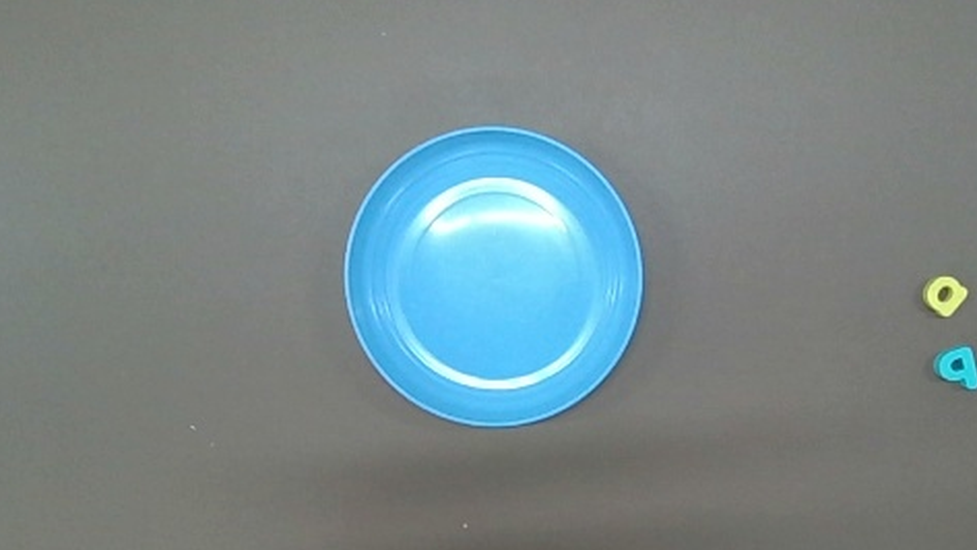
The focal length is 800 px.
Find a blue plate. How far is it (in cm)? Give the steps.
Location: (492, 259)
Edges: (345, 277), (641, 277)
Span in pixels = 641 - 345 = 296 px
True span ≈ 19.8 cm
Distance = focal length × true span / span in pixels = 800 × 19.8 / 296 = 53.5 cm
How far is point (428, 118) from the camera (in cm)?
54.3
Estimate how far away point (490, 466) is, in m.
0.574
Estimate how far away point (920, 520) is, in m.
0.581
